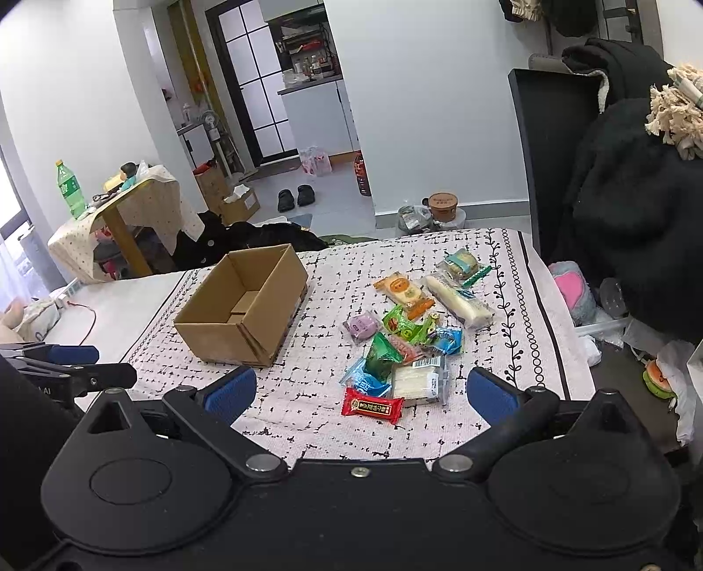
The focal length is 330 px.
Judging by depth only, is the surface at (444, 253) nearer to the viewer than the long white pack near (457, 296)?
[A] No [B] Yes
[A]
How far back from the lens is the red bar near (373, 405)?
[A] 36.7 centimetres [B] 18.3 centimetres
[A]
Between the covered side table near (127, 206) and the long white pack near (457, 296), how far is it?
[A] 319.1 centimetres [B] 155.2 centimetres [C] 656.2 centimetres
[B]
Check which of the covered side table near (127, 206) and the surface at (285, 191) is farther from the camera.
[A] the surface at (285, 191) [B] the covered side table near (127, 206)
[A]
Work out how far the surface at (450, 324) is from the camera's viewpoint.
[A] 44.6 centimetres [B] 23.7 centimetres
[A]
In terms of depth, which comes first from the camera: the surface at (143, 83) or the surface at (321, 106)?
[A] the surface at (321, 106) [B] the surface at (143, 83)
[B]
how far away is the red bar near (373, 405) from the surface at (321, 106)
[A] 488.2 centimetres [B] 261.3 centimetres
[B]
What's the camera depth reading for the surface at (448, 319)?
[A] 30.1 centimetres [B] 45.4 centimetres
[B]
